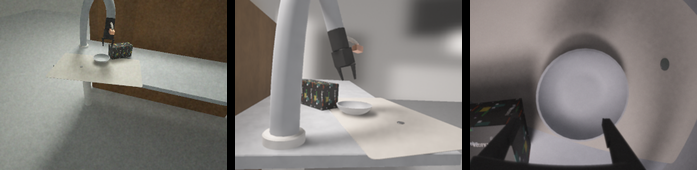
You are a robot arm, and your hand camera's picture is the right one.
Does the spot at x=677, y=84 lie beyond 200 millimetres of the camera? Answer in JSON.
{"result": true}
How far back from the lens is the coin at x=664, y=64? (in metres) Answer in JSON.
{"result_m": 0.268}
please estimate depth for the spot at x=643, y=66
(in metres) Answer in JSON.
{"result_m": 0.258}
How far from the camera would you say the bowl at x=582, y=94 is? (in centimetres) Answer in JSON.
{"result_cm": 23.4}
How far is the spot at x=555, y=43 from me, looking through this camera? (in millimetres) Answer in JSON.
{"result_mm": 216}
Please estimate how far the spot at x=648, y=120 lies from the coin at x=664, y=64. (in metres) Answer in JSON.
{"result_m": 0.113}
